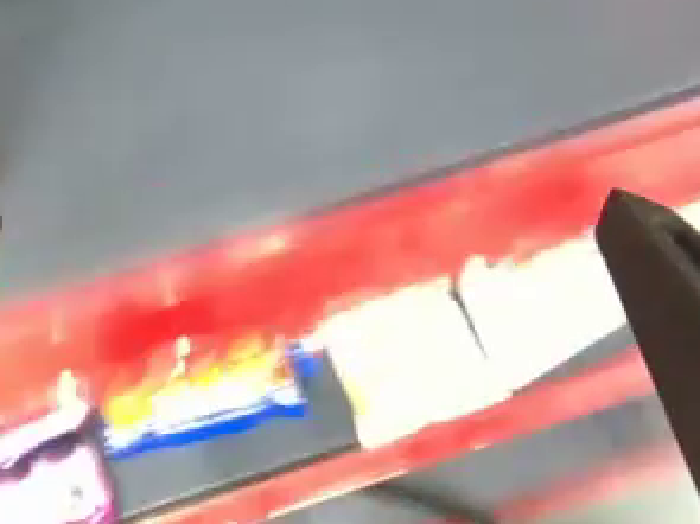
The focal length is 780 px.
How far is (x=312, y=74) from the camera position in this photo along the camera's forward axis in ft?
0.945

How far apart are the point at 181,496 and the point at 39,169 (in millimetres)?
402

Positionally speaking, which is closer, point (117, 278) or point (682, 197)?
point (117, 278)

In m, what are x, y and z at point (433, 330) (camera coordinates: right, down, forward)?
(0.065, 0.056, 0.655)

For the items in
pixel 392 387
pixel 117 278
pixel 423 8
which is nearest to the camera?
pixel 117 278

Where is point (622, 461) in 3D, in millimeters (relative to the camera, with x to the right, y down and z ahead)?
(356, 265, 1092)

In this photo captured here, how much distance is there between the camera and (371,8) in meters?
0.304

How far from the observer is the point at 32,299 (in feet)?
0.788

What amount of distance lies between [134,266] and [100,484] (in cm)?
40.2

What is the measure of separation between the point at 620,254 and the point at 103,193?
0.186 metres

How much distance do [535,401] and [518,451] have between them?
43.7 cm

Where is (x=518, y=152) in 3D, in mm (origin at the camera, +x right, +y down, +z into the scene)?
(56, -37, 274)

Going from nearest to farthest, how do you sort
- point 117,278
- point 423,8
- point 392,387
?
point 117,278
point 423,8
point 392,387

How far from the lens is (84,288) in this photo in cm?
24.3

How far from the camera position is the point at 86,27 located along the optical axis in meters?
0.296

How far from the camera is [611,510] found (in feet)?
3.655

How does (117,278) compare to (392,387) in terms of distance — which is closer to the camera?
(117,278)

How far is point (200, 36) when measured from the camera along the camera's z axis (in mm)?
295

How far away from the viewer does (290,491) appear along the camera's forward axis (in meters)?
0.626

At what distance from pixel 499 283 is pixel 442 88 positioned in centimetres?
41.8

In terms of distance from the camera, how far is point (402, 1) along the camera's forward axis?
1.006 feet

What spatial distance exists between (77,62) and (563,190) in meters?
0.187
